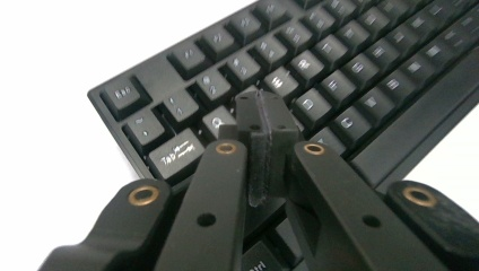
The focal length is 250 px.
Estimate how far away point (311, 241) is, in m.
0.070
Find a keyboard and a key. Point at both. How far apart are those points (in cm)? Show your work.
Keyboard: at (366, 63), depth: about 13.2 cm
Key: at (172, 160), depth: about 10.6 cm
Gap across the image: about 11.0 cm
Depth gap = 13.2 - 10.6 = 2.6 cm
Distance = sqrt(gap across the image^2 + depth gap^2) = sqrt(11.0^2 + 2.6^2) = 11.3 cm
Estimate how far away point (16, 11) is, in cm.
15.5
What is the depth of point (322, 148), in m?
0.078
